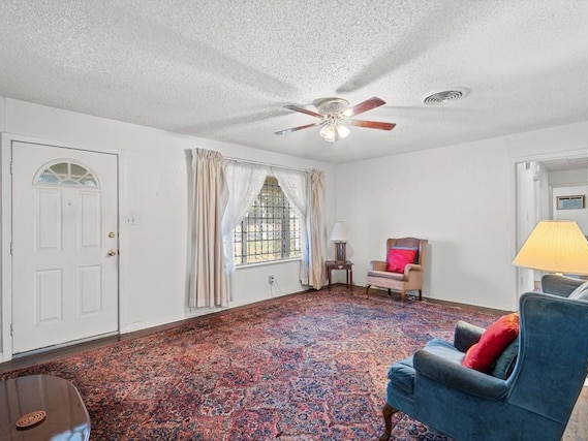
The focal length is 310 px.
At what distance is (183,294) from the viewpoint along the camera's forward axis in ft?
13.1

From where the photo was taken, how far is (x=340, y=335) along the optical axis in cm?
342

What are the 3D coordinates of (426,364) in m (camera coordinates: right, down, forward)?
(0.66, 0.72, 1.59)

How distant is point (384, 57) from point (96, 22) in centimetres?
182

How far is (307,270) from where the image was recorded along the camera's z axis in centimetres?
549

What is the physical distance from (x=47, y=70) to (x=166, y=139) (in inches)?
63.5

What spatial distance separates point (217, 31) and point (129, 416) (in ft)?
8.10

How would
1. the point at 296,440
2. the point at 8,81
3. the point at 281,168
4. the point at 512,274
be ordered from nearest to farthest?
the point at 296,440 < the point at 8,81 < the point at 512,274 < the point at 281,168

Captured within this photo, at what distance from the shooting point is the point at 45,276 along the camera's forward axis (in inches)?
117

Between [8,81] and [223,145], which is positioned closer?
[8,81]

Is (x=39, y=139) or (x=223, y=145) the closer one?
(x=39, y=139)

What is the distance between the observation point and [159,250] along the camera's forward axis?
379cm

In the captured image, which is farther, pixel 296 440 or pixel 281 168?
pixel 281 168

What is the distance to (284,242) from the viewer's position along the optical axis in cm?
553

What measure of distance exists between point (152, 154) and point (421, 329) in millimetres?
3758

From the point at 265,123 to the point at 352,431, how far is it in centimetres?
304

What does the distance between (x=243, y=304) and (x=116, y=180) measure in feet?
8.00

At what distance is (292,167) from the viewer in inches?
213

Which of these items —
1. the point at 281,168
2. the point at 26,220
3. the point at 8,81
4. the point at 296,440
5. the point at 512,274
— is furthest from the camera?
the point at 281,168

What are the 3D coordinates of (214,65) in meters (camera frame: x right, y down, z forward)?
(-0.59, -1.14, 2.26)

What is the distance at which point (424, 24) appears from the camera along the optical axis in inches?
72.3

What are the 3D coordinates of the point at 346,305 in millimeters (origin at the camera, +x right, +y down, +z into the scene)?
(760, 1237, 4595)

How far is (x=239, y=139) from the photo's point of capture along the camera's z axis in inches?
171
